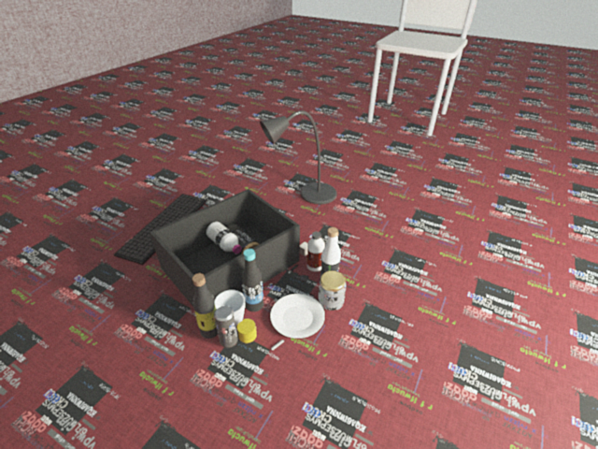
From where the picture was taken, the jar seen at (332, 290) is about 3.7 ft away.
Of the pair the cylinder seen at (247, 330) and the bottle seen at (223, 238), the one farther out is the bottle.
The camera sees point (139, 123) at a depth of 7.6 ft.
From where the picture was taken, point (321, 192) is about 5.6 ft away.
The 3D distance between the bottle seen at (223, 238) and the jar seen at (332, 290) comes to 1.4 ft.
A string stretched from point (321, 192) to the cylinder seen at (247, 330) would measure 2.7 ft.
